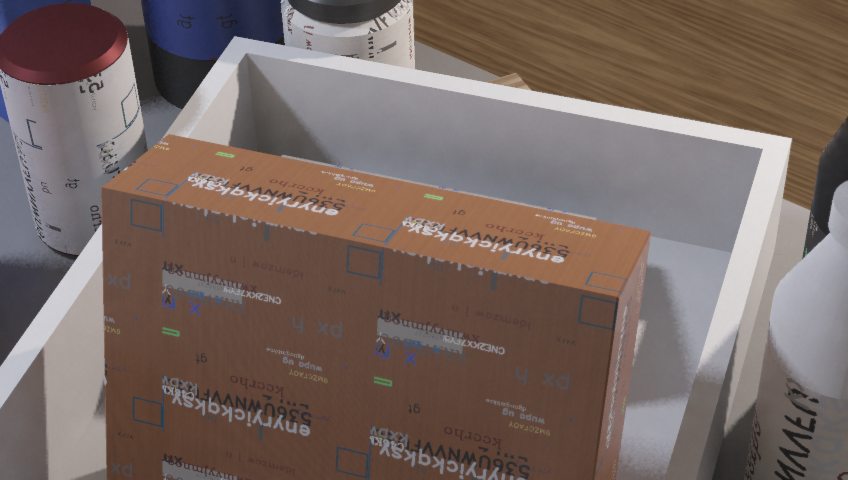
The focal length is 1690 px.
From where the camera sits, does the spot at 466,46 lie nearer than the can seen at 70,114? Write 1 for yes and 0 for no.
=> 0
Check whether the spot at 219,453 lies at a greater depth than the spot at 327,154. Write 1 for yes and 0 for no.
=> 0
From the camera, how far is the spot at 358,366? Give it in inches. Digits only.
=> 26.3
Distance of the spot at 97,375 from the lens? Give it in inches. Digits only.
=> 31.7
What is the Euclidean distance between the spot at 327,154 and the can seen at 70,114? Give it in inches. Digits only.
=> 6.3
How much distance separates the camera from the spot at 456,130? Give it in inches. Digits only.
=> 35.0
